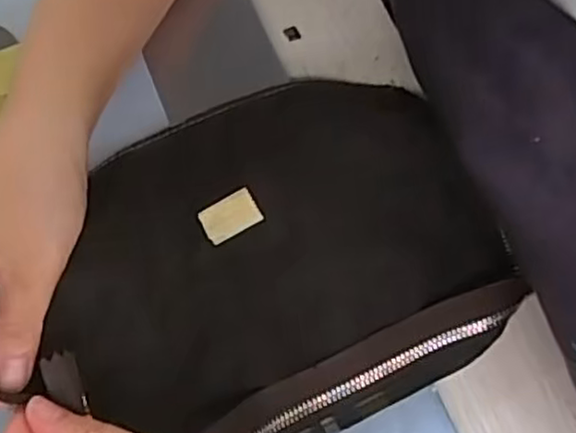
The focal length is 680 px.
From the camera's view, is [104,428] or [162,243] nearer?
[104,428]

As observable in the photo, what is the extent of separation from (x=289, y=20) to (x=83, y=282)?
18.1cm

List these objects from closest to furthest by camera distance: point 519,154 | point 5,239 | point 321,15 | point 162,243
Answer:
point 5,239 → point 519,154 → point 162,243 → point 321,15

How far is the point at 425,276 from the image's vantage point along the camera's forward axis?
0.347 m

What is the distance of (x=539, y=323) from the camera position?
350 millimetres

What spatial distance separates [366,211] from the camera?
0.352 m

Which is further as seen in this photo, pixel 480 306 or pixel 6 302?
pixel 480 306

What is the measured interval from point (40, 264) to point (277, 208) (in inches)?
4.81

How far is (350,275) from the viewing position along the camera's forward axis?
34.4 cm

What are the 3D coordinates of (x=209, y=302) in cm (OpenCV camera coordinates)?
(-3.8, 4.1, 32.9)

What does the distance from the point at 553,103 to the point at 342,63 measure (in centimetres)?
13.1

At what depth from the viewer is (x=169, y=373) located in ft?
1.031

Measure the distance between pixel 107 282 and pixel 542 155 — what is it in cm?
19.5

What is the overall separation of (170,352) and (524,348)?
17.1cm

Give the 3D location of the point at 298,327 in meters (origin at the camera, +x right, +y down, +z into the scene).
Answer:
(0.004, 0.052, 0.334)

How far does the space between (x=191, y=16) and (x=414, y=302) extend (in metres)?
0.205

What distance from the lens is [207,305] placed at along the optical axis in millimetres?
328

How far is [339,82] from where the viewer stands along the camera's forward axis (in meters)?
0.367

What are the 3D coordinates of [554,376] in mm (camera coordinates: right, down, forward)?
(126, 75, 351)

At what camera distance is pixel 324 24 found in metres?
0.377

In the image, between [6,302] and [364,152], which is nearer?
[6,302]

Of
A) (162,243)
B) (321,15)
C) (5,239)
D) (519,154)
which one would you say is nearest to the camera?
(5,239)

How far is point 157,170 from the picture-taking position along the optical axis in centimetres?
33.5
